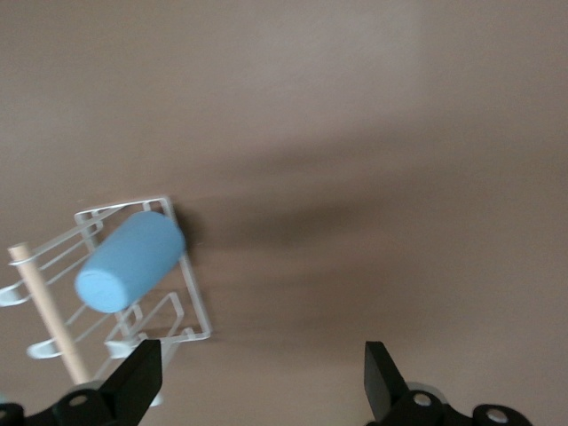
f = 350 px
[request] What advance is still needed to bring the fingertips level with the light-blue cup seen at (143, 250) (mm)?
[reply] about 206 mm
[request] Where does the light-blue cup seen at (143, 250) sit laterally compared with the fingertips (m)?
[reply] left 0.14 m
